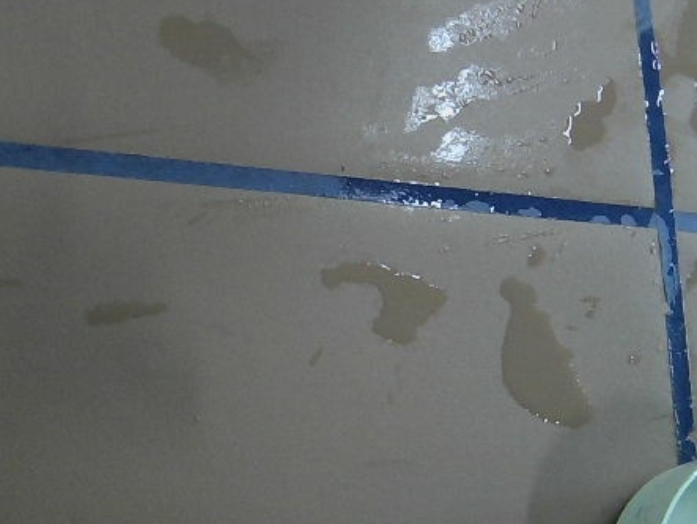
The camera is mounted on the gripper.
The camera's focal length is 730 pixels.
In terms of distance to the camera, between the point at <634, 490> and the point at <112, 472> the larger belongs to the point at <634, 490>.
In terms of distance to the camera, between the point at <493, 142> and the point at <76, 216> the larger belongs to the point at <493, 142>.
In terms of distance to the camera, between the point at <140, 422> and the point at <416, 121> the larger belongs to the point at <416, 121>.
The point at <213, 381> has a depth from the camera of 27.4 centimetres.
